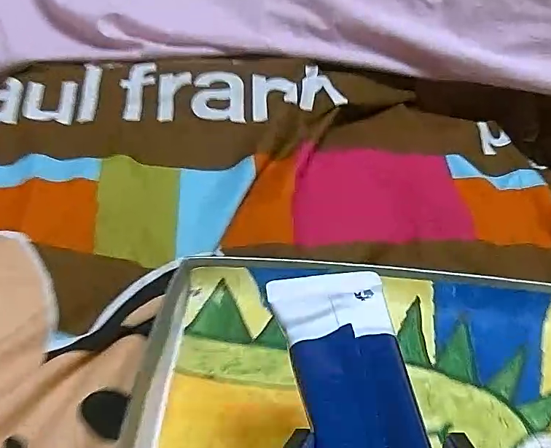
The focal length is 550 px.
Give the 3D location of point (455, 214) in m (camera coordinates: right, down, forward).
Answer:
(0.143, -0.010, 0.418)

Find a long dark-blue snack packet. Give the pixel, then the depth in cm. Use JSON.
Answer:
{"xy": [369, 428], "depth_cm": 14.1}

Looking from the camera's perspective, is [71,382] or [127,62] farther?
[127,62]

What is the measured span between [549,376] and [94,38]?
0.530 metres

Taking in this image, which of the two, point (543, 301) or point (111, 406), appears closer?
point (111, 406)

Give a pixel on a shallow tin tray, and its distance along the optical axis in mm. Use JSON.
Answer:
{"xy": [158, 362], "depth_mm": 309}

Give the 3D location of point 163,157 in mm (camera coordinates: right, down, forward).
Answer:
(-91, -55, 428)

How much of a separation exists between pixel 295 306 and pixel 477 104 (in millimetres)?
487

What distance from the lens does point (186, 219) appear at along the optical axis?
1.307 feet

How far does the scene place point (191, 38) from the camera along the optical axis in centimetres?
52.2

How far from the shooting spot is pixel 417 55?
51.9 cm

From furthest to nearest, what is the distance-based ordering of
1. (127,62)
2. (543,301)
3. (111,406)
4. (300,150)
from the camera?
(127,62), (300,150), (543,301), (111,406)

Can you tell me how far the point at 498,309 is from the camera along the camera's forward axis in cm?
36.4

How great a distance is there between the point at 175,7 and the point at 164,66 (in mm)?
95

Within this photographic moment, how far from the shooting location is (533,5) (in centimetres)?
48.2

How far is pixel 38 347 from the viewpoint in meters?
0.299

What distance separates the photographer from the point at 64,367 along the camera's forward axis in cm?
29.1

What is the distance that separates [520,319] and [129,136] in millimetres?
342

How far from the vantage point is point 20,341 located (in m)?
0.296
